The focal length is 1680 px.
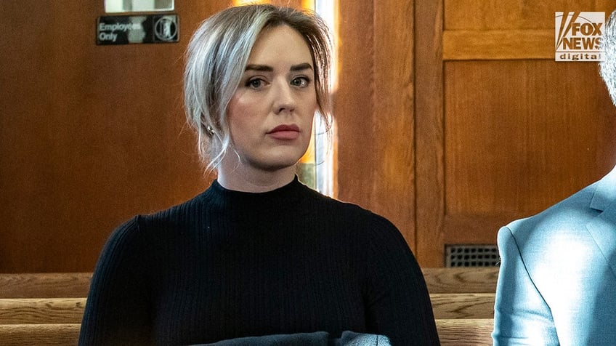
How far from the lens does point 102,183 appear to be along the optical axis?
20.1 ft

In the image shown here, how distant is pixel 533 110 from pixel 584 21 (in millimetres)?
356

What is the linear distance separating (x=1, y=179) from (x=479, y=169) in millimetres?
1740

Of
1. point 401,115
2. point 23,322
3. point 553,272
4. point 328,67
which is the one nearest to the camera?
point 553,272

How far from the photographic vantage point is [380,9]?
19.5ft

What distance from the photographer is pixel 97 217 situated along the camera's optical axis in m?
6.11

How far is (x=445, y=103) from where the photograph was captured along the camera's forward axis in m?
5.93

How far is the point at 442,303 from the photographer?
4.22m

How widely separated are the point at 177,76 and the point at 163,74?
53mm

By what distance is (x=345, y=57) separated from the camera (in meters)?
6.00

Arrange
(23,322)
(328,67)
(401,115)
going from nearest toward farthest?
1. (328,67)
2. (23,322)
3. (401,115)

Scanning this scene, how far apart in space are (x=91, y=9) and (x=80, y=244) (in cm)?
85

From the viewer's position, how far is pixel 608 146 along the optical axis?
19.2 feet

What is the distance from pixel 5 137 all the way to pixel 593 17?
2155 mm

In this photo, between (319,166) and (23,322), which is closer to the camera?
(23,322)

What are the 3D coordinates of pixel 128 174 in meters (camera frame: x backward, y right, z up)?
(-6.13, -0.65, -0.01)

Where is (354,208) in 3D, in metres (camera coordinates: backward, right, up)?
(-3.22, 0.09, -0.07)

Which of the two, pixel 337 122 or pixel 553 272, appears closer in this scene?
pixel 553 272

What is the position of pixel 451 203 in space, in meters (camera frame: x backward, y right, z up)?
(-5.94, 0.51, -0.11)

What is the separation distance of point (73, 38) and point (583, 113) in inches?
72.9

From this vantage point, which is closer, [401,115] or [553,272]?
[553,272]

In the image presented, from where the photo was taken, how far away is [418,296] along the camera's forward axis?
3.01 meters

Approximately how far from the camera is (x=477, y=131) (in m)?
5.90
